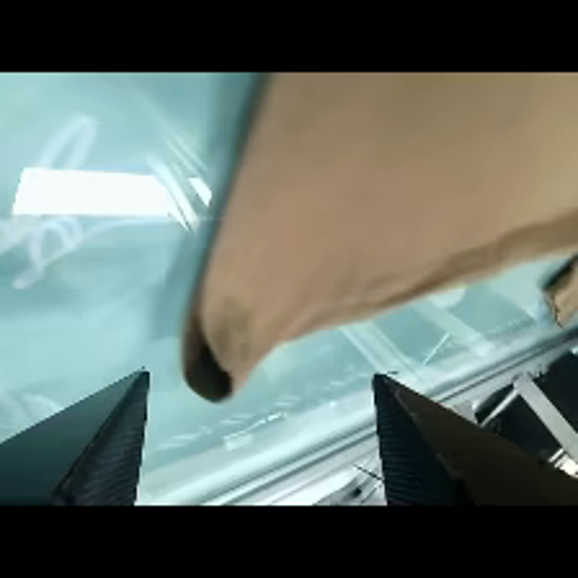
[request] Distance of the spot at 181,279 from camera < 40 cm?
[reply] yes
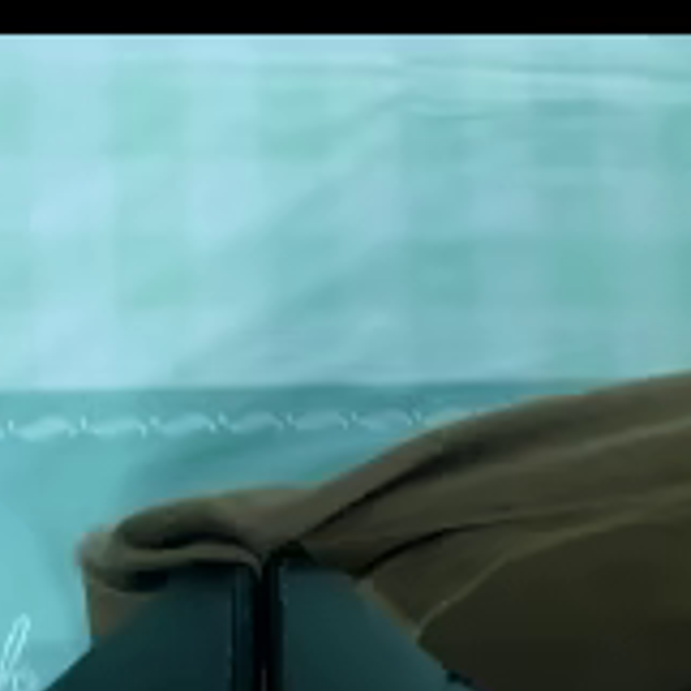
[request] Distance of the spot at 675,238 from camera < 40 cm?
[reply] no
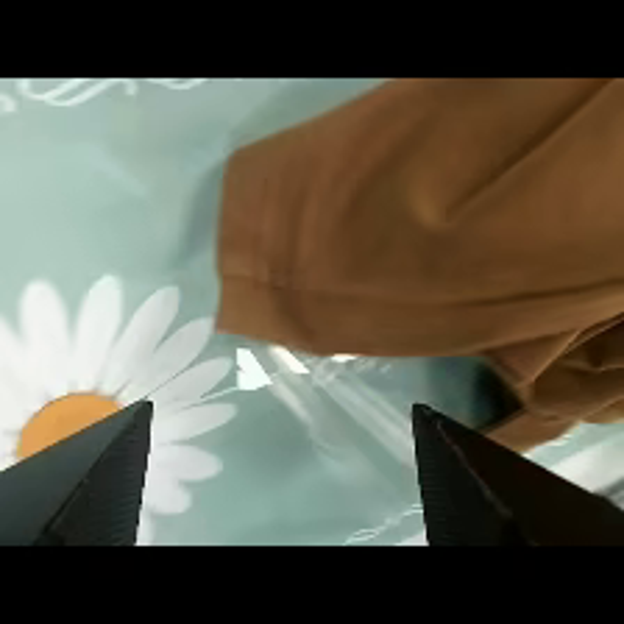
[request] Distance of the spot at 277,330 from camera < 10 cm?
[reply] no
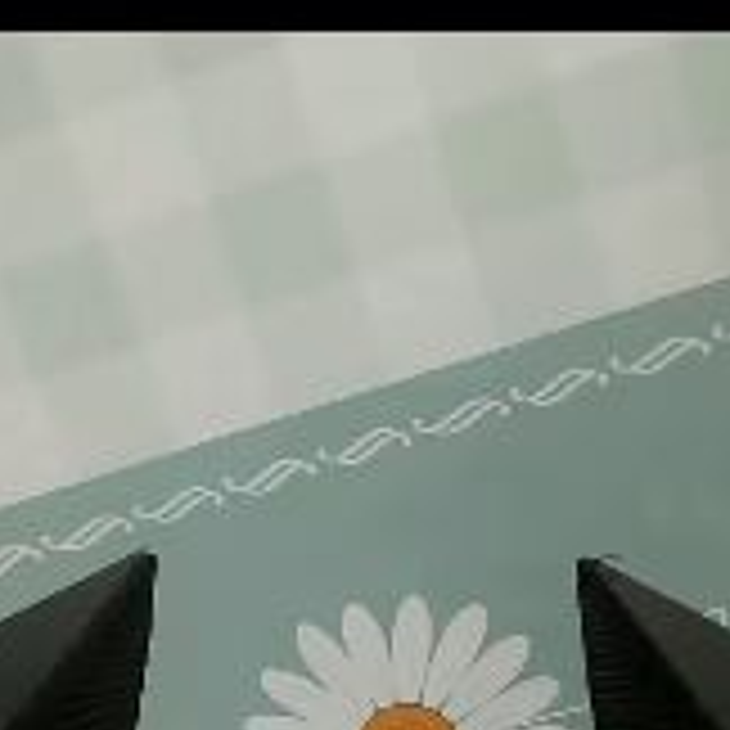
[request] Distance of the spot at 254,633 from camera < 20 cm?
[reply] no
